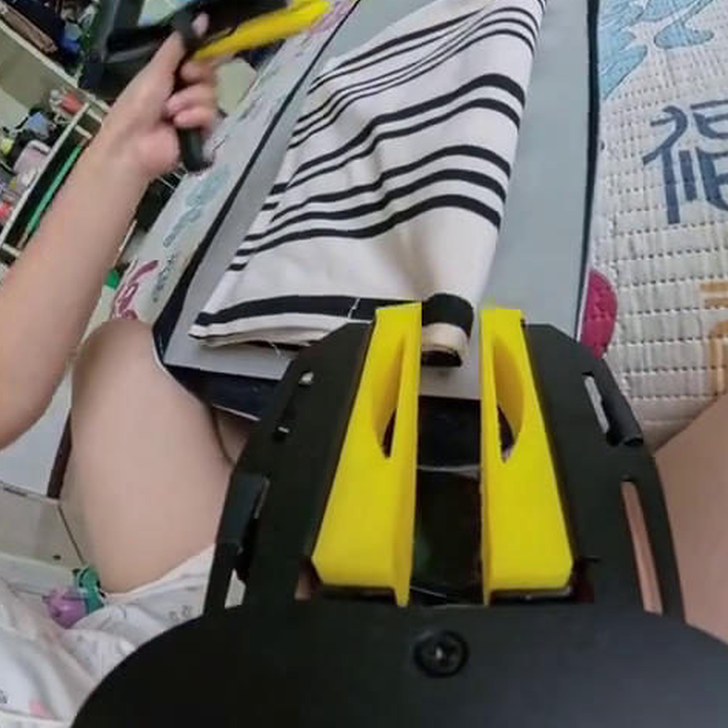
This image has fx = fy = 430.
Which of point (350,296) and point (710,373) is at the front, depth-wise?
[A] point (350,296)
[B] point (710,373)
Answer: B
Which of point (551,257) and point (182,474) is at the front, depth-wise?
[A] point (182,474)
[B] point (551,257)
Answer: B
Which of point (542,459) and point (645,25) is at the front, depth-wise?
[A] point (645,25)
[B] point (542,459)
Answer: B
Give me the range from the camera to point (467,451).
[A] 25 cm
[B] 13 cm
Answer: A
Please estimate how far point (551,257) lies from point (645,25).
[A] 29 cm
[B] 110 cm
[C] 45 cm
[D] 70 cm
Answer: A
